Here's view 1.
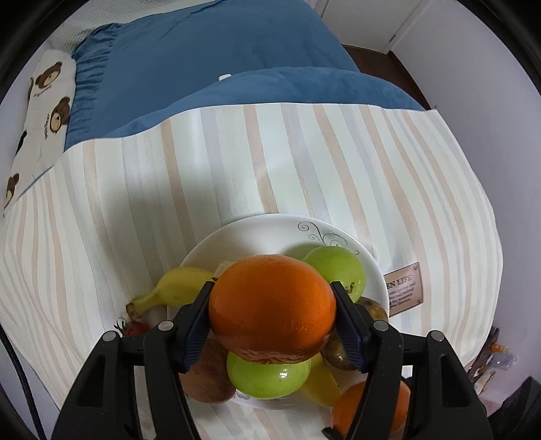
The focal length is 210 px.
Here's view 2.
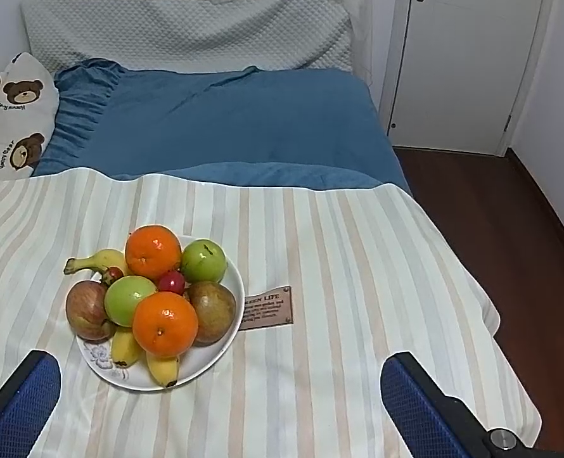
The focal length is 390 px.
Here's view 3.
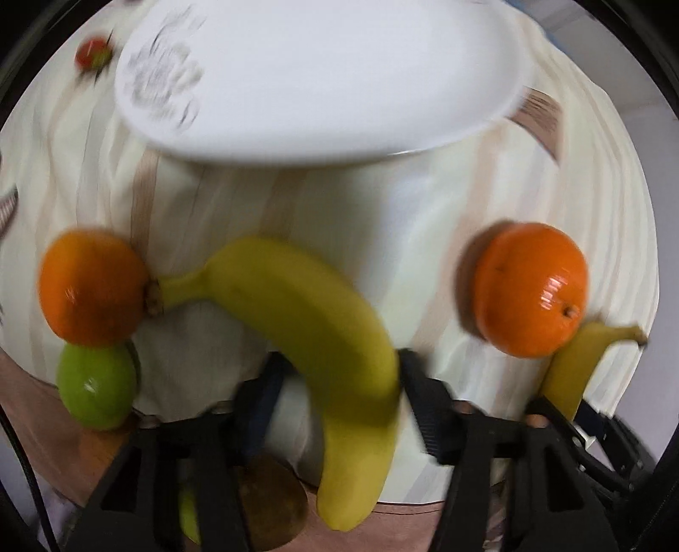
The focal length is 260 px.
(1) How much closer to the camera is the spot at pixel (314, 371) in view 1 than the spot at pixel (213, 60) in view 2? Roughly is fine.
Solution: 1.39 m
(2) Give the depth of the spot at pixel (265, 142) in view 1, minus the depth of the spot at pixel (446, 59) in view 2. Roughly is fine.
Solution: -1.49 m
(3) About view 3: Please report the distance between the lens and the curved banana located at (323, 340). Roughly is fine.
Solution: About 0.09 m
